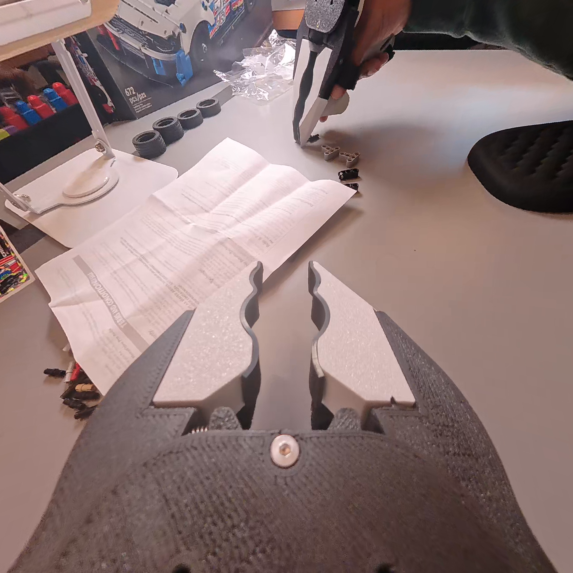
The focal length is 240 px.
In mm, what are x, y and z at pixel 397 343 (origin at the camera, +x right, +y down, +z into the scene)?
(37, 19, 80)

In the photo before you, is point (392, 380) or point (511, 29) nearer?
point (392, 380)

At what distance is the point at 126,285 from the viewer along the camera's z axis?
22.9 cm

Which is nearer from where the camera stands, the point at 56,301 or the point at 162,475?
the point at 162,475

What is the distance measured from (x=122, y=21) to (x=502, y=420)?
687 mm

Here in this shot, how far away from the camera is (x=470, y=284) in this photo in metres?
0.19

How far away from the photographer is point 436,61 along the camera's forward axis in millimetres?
448

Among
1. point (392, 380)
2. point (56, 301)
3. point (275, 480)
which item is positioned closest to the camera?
point (275, 480)

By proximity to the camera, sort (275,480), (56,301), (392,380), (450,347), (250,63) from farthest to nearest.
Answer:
(250,63) → (56,301) → (450,347) → (392,380) → (275,480)

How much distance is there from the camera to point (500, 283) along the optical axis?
191 millimetres

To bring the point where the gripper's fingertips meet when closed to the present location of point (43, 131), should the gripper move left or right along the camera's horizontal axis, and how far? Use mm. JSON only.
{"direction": "left", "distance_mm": 685}

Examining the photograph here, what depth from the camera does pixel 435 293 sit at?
0.19m

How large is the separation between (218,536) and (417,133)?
421 millimetres

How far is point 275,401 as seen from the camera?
16.3 centimetres

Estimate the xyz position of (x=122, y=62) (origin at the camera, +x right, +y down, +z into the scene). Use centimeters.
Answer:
(-28.3, -38.6, 41.4)

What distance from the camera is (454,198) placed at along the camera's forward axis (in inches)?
9.81

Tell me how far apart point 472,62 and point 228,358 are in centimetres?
64.8

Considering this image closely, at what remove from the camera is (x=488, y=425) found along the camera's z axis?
14.2 centimetres

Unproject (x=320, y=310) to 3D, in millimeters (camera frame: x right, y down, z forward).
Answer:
(14, 10, 101)

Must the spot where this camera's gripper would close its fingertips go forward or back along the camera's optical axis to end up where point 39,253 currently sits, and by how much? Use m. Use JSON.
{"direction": "forward", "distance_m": 0.128}

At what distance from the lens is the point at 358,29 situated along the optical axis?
255 millimetres

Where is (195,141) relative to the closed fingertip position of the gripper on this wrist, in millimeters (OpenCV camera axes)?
(-149, -221, 238)

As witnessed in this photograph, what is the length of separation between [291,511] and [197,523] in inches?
0.63

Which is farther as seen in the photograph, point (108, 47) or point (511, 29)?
point (108, 47)

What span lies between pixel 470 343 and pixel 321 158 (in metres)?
0.27

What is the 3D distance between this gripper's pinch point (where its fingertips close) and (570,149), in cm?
31.7

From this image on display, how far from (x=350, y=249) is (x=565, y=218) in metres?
0.19
